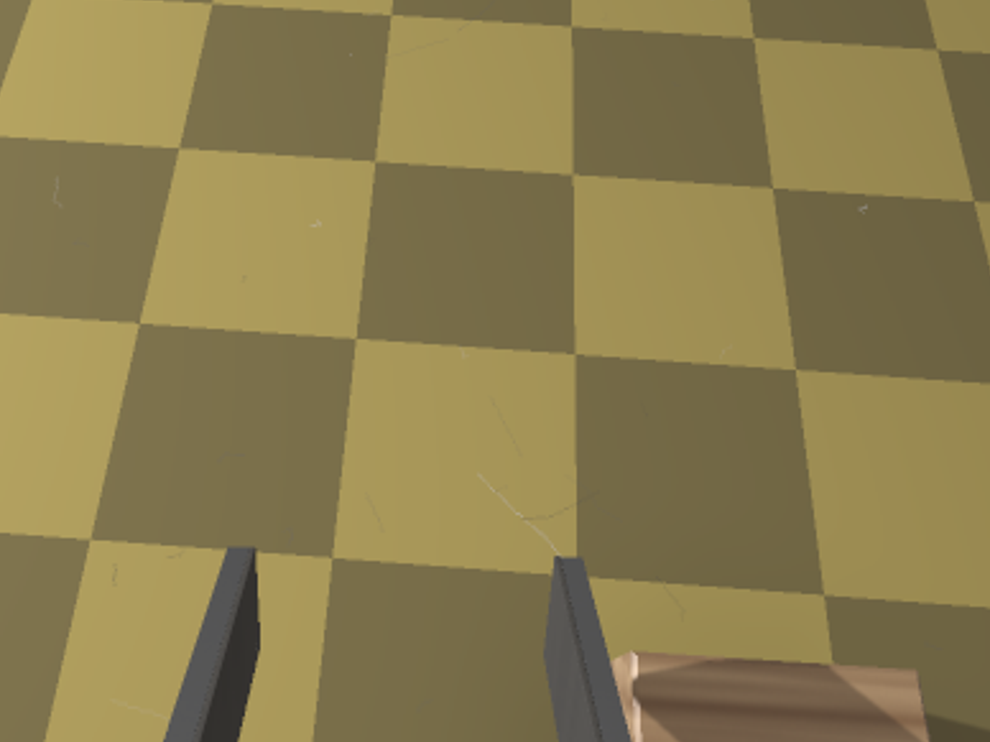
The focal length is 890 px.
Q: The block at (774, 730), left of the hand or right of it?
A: right
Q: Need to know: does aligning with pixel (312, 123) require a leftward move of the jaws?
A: yes
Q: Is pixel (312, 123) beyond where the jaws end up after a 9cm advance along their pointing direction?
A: yes
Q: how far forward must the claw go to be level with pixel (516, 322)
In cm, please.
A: 9.3cm
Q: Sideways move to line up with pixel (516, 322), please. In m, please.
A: 0.027m to the right
